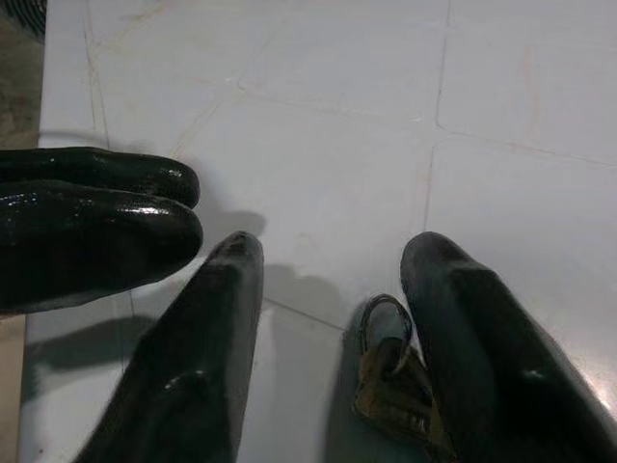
Q1. Roughly how far is the spot at (472, 161) from the spot at (534, 126) in the actual scene? Roughly is fine.
A1. I'd say 37mm.

Q2. Roughly how far is the spot at (582, 221) from the spot at (27, 402) in the actual scene? Roughly is fine.
A2. I'd say 175mm.

Q3. Roughly how far is the spot at (446, 422) from the spot at (28, 412) in the actual scene? Roughly is fine.
A3. I'd say 108mm.

Q4. Figure out the depth difference between the spot at (582, 221) and the closer spot at (446, 422)
Roughly is fine.
A4. 48mm.

